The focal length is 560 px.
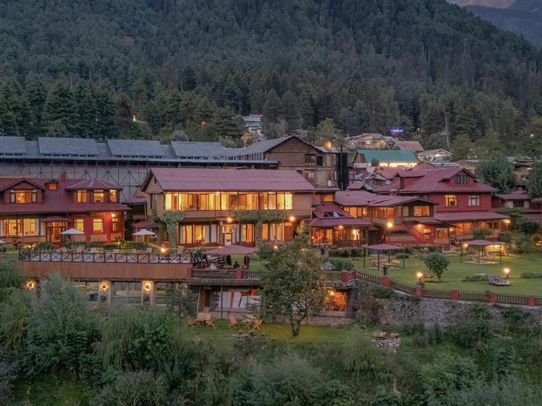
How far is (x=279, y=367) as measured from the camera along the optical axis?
2315 cm

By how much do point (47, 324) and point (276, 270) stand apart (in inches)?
421

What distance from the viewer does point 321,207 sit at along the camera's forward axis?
51.7 meters

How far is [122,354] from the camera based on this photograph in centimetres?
2520

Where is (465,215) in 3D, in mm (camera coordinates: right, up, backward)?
(17346, -1122, -48378)

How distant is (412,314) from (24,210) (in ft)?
106

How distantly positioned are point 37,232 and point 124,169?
17.6m

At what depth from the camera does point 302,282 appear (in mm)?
28170

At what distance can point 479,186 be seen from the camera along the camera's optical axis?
51.0m

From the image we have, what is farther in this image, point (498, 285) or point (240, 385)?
point (498, 285)

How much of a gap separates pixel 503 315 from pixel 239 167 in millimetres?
44252

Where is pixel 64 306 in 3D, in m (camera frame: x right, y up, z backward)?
(-9.50, -4.82, -27.54)

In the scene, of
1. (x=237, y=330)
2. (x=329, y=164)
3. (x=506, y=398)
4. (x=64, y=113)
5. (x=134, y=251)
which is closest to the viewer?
(x=506, y=398)

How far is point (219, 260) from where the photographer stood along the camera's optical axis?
33.7 meters

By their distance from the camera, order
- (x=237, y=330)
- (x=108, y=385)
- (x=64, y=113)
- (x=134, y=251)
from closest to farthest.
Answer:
1. (x=108, y=385)
2. (x=237, y=330)
3. (x=134, y=251)
4. (x=64, y=113)

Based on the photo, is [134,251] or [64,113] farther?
[64,113]

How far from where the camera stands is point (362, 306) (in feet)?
98.9

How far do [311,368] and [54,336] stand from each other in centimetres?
1186

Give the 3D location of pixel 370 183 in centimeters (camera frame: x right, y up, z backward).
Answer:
(1260, 250, -6959)

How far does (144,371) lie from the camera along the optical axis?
24.3 meters

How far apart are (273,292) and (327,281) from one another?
4080mm

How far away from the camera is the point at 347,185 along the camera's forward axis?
69.6m

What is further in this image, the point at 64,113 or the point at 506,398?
the point at 64,113
